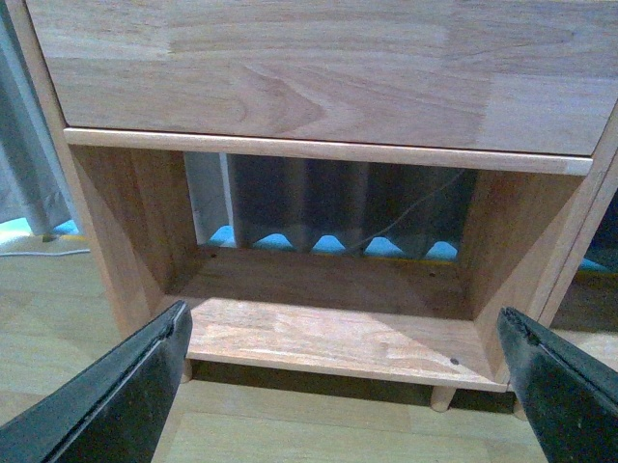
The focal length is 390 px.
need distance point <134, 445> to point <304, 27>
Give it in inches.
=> 13.2in
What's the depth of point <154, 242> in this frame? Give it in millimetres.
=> 651mm
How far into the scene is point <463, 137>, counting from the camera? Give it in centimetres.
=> 36.7cm
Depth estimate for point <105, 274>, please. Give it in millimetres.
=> 525mm
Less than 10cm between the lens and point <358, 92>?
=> nope
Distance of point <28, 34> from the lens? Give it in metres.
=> 0.356m
